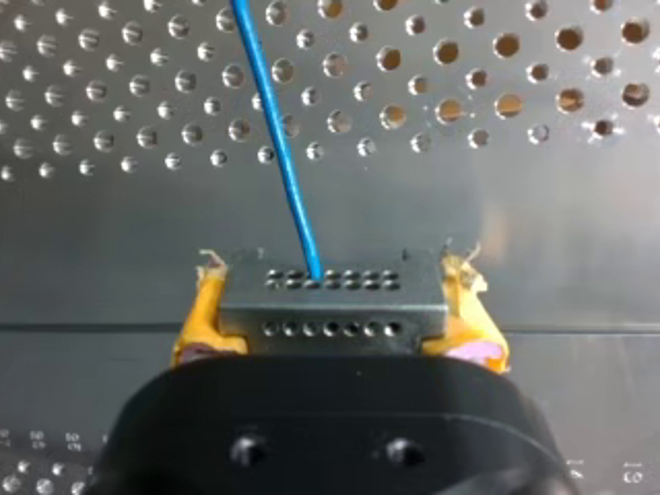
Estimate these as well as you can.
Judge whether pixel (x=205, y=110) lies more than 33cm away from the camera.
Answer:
No
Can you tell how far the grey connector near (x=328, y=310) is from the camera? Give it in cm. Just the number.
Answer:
11.9
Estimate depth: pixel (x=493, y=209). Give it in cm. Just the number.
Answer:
22.2
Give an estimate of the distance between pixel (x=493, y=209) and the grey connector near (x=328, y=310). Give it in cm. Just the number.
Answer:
12.2
